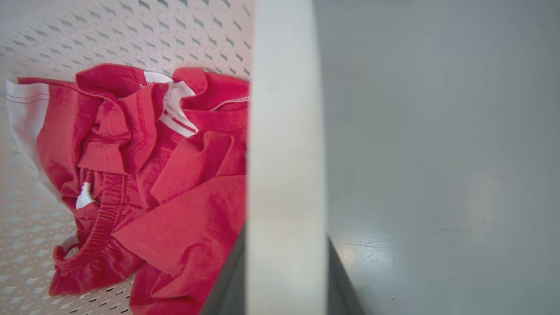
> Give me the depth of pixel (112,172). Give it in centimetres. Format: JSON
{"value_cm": 16.3}
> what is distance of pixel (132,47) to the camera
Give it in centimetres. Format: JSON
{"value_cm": 14.1}
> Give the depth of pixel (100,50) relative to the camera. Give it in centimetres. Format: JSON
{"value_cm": 14.2}
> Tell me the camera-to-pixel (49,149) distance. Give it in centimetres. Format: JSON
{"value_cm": 15.4}
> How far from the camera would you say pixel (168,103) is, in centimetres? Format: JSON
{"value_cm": 15.5}
